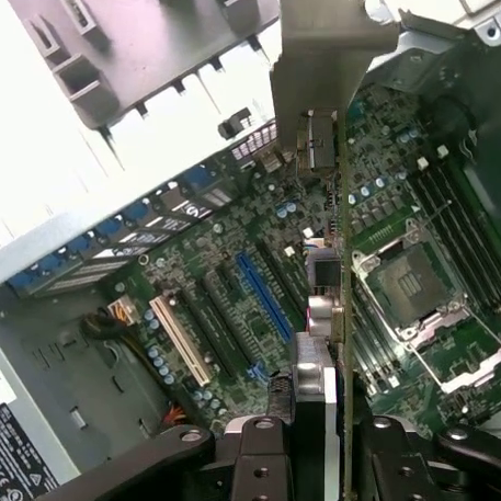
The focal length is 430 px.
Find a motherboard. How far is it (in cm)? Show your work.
Pixel: (453, 338)
Edges: (161, 377), (487, 218)
Size in the image = √((487 − 161)² + (377 − 218)²) = 363 px
Real size ≈ 31.9 cm
Distance from the camera = focal length × real size ÷ size in the image = 430 × 31.9 ÷ 363 = 37.8 cm
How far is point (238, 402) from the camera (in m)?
0.382
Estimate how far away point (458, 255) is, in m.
0.379
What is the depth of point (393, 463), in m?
0.088
